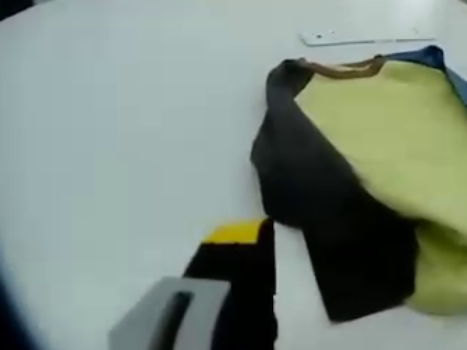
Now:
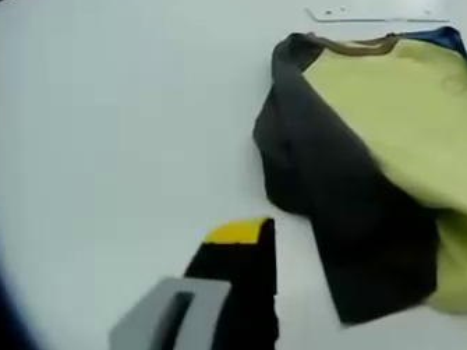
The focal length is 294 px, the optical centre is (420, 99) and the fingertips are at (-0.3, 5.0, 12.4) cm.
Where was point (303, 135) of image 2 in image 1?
[294, 156]
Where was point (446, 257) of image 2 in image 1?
[425, 262]
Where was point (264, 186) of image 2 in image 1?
[261, 202]
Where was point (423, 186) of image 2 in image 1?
[400, 198]
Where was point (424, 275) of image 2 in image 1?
[404, 279]
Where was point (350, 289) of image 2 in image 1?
[339, 291]
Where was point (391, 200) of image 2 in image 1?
[371, 211]
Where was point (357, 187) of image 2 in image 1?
[341, 200]
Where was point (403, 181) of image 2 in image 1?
[382, 195]
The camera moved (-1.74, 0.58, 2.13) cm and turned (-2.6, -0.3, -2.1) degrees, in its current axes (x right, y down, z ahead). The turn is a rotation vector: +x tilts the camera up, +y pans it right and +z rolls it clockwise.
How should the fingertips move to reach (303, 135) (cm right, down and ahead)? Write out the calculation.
Match in image 1: (294, 156)
Lens distortion: too large to triangulate
Depth ≈ 19.9 cm
Right of the camera ≈ -8.4 cm
Down from the camera ≈ 2.6 cm
From the fingertips = (right, down, depth) − fingertips = (-8.4, 2.6, 19.9) − (-0.3, 5.0, 12.4) = (-8.1, -2.4, 7.5) cm
Between the fingers? no
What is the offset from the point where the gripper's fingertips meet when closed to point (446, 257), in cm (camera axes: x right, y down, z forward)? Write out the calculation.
Match in image 1: (425, 262)
Lens distortion: too large to triangulate
Depth ≈ 17.5 cm
Right of the camera ≈ 1.8 cm
Down from the camera ≈ 10.5 cm
From the fingertips = (right, down, depth) − fingertips = (1.8, 10.5, 17.5) − (-0.3, 5.0, 12.4) = (2.1, 5.5, 5.1) cm
Between the fingers? no
